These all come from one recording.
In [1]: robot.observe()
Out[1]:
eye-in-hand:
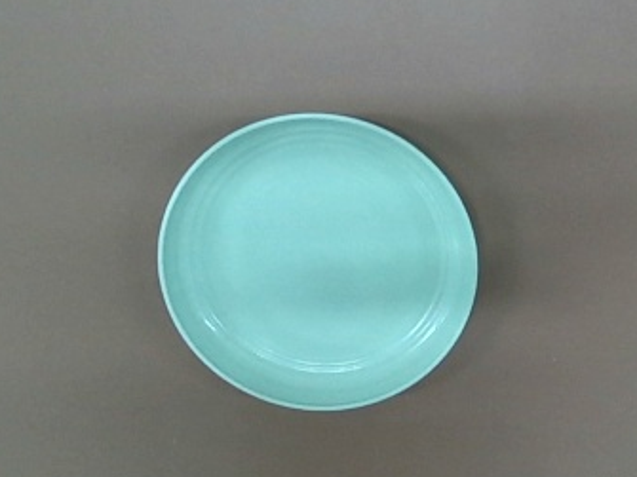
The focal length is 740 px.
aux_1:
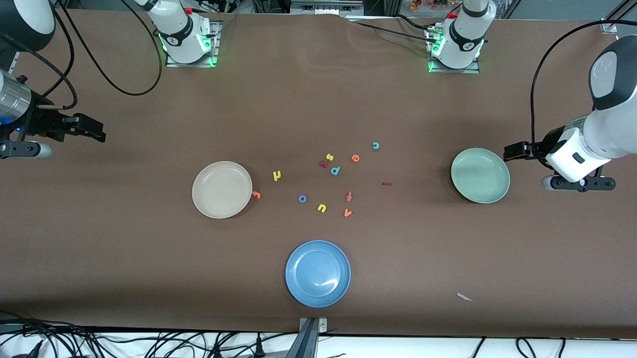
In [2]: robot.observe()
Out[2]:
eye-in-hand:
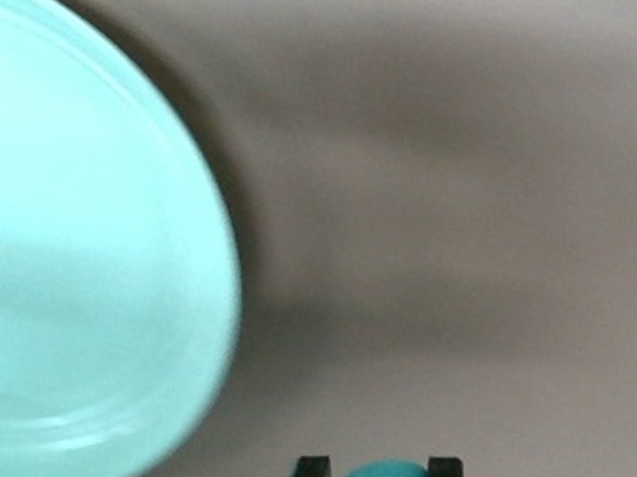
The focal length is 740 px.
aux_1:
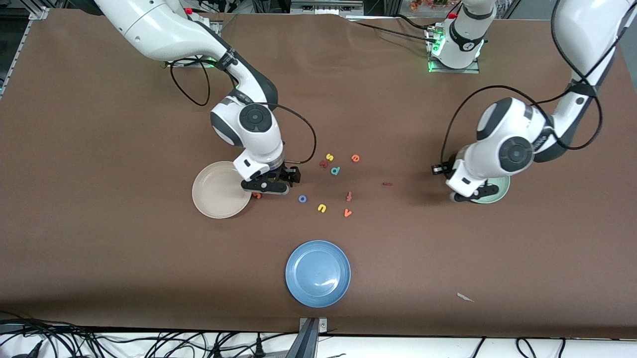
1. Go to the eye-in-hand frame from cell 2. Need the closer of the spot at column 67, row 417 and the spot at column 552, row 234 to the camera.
the spot at column 552, row 234
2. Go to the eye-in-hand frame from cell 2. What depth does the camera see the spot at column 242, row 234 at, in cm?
approx. 26.3 cm
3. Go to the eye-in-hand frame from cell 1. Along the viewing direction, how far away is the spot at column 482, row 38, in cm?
approx. 43.1 cm
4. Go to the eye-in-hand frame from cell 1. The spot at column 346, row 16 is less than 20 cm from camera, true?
no
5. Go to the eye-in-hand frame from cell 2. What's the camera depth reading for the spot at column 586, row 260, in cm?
approx. 24.9 cm
